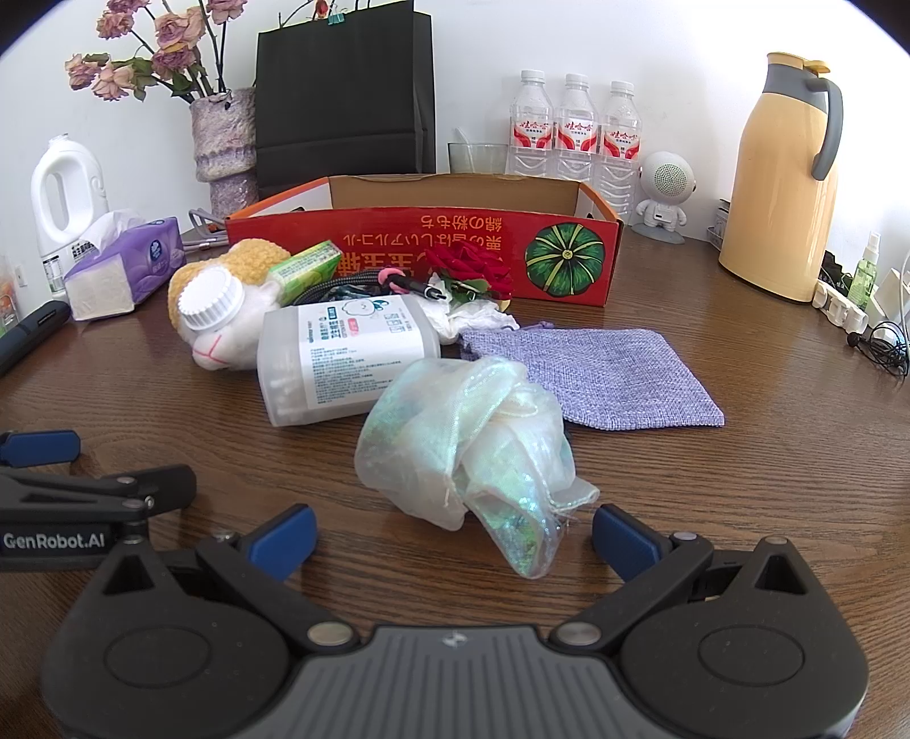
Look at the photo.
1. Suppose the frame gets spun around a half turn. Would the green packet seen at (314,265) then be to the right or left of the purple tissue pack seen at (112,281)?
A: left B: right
A
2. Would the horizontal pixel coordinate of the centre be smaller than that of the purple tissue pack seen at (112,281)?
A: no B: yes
A
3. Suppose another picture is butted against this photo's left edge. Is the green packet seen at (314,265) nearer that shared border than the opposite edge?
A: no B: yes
B
